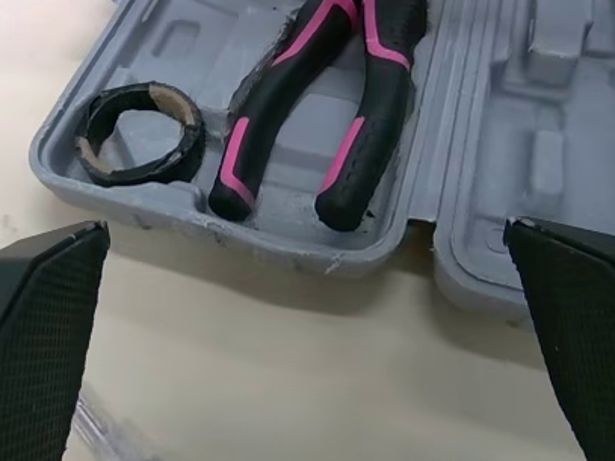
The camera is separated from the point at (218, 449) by 167 millimetres.
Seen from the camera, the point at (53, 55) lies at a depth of 245 millimetres.
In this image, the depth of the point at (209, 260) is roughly 195 millimetres.
